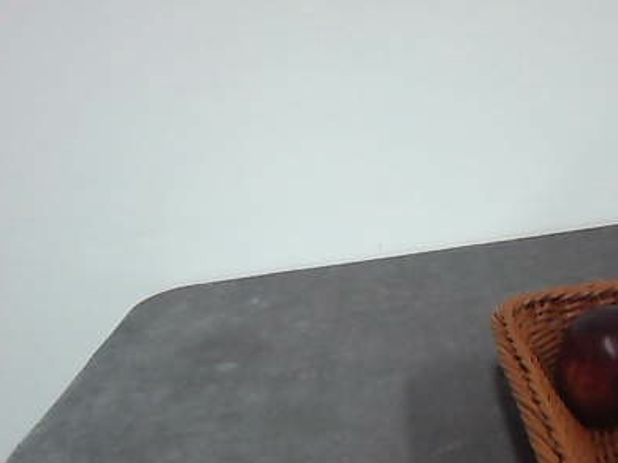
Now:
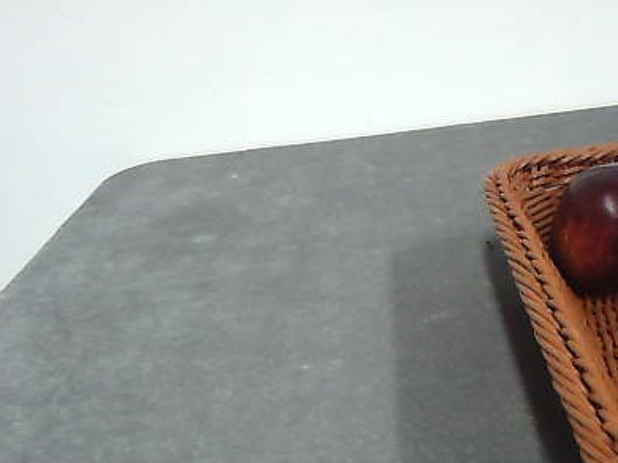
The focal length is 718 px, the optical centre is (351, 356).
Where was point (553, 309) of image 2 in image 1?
[560, 457]
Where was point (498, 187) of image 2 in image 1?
[504, 327]
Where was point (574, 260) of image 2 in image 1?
[579, 396]
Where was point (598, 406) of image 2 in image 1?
out of view
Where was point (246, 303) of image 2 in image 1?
[269, 434]
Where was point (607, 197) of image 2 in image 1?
[606, 338]
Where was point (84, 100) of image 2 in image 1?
[115, 235]
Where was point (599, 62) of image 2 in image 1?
[595, 188]
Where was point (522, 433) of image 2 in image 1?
out of view
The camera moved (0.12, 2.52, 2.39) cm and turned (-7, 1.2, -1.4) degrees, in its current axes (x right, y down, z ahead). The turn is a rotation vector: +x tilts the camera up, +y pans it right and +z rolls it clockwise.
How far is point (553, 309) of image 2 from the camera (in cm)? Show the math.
Match in image 1: (560, 457)
Lens distortion: small
With the camera's turn undone = (560, 457) rotated by (7, -1.2, 1.4) degrees = (540, 373)
Shift in y = 373 - 309 = 64 px
Pixels from centre = 373 - 356 = 17 px
Depth = (focal length * move down - pixels from centre * move ahead) / shift = (718 * 2.52 - 17 * 2.39) / 64 = (1809.36 - 40.63) / 64 = 1768.73 / 64 = 27.6 cm
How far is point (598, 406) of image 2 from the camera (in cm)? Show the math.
Match in image 1: out of view, so can't triangulate
Depth by eye ≈ 23.0 cm
